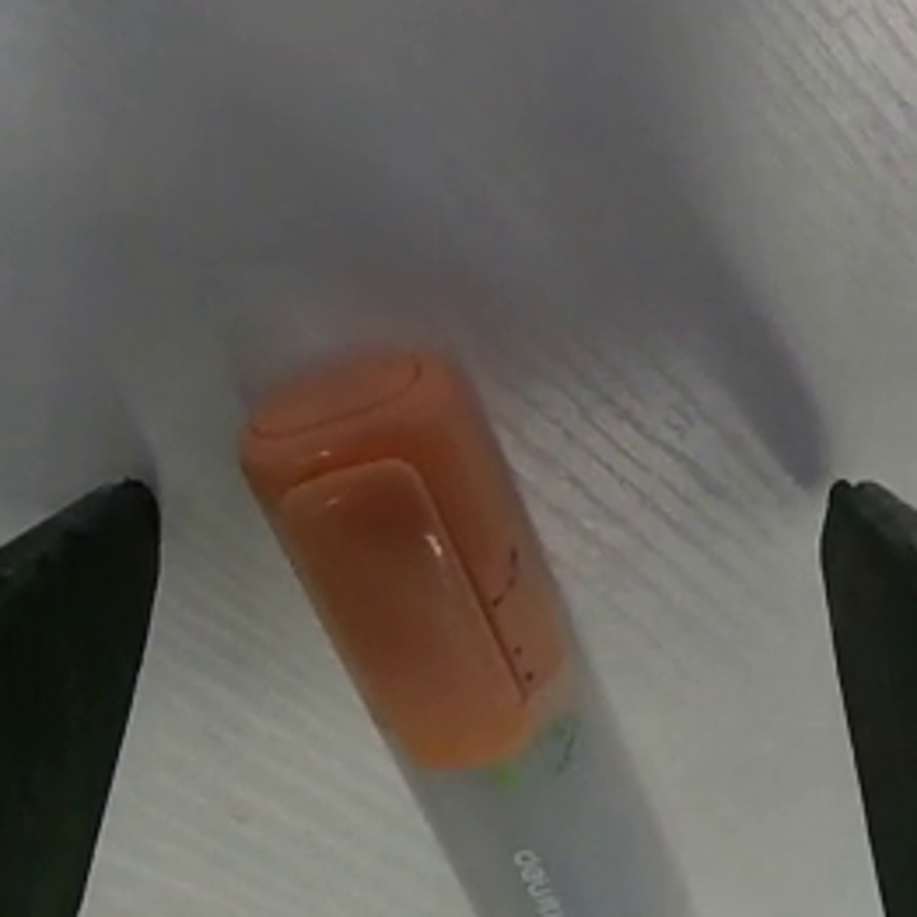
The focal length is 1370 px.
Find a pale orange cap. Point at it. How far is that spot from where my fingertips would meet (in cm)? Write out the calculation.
Where the fingertips would meet: at (496, 503), depth ≈ 14.8 cm
Pale orange cap: at (383, 477), depth ≈ 13.3 cm
Ahead = object depth - fingertip depth = 13.3 - 14.8 = -1.5 cm
Right of the fingertips ≈ -1.0 cm
Down from the fingertips ≈ -0.5 cm
Distance = √(ahead² + right² + down²) = √((-1.5)² + (-1.0)² + (-0.5)²) = 1.9 cm
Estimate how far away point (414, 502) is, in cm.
13.5
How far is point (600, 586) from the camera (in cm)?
16.0
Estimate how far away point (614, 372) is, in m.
0.15
